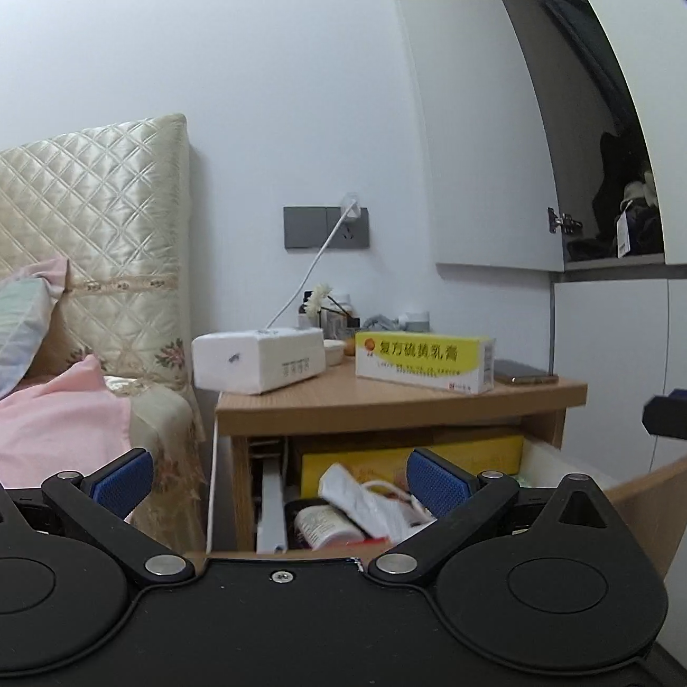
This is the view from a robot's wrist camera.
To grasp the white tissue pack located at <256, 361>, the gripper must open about 58 mm.
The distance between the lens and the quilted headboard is 594 mm.
